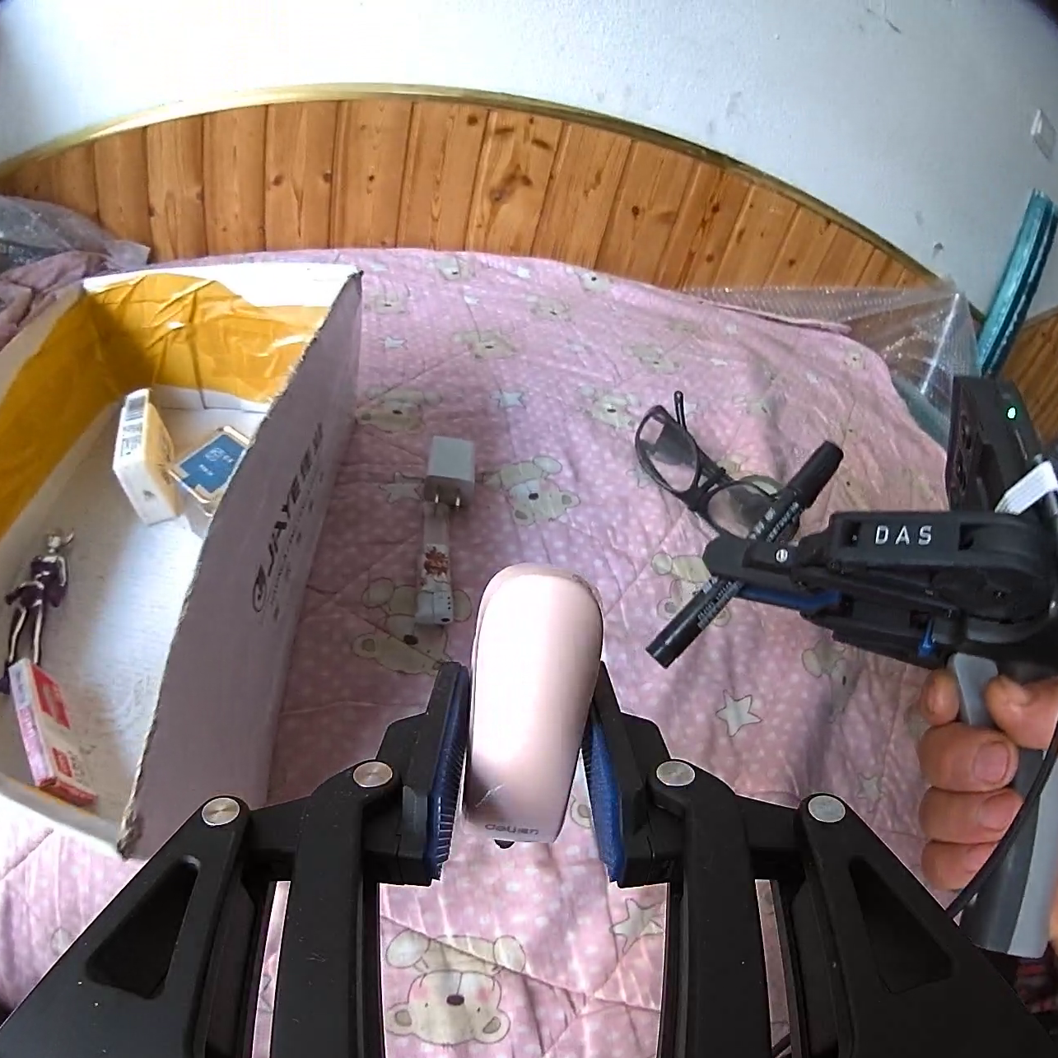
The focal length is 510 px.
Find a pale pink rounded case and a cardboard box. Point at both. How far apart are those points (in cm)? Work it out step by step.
Pale pink rounded case: at (535, 655), depth ≈ 9.0 cm
Cardboard box: at (184, 630), depth ≈ 11.2 cm
Difference in the image plane ≈ 9.1 cm
Depth difference = 11.2 − 9.0 = 2.2 cm
Total distance = √(difference in the image plane² + depth difference²) = √(9.1² + 2.2²) = 9.4 cm
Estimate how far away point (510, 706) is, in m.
0.089
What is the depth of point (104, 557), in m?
0.237
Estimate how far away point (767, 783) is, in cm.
22.6
